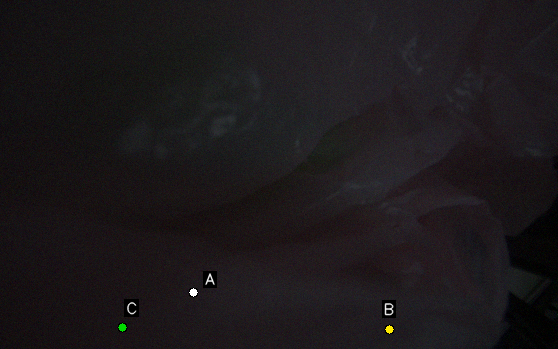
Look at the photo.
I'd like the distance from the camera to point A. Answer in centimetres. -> Around 8.8 cm.
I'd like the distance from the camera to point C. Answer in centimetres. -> About 7.2 cm.
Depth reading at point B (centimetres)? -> Maybe 8.0 cm.
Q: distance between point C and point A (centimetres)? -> Just about 2.5 cm.
